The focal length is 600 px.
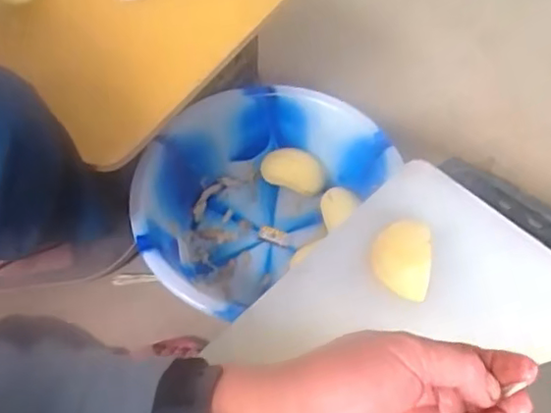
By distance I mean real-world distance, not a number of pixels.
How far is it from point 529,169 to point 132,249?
657 mm

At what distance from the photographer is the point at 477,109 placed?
104.2cm

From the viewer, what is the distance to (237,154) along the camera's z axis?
946 mm

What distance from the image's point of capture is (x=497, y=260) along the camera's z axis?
0.597 meters

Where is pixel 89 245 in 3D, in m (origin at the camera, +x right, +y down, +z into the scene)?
(-0.252, 0.054, 0.817)

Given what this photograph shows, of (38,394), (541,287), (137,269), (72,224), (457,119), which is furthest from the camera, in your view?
(457,119)

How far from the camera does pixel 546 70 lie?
3.555 ft

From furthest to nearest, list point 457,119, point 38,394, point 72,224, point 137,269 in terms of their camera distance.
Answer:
point 457,119 → point 137,269 → point 72,224 → point 38,394

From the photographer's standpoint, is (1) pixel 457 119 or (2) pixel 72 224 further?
(1) pixel 457 119

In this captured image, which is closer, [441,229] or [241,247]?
[441,229]

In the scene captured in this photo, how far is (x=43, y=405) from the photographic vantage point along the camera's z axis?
0.251 metres

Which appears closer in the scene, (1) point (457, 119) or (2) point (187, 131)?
(2) point (187, 131)

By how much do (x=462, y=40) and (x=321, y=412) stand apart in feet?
3.283

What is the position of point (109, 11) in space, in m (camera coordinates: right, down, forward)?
(-0.221, -0.261, 0.813)

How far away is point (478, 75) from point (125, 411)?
3.206 feet

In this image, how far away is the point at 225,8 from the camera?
2.635 ft

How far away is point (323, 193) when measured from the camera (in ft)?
3.016

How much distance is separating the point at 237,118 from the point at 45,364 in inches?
26.57

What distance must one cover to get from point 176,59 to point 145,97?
3.22 inches

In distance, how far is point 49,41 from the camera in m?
0.830

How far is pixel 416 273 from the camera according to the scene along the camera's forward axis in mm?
558

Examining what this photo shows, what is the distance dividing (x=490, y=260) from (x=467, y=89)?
0.542m

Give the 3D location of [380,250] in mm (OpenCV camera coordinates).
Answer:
(101, 43, 571)
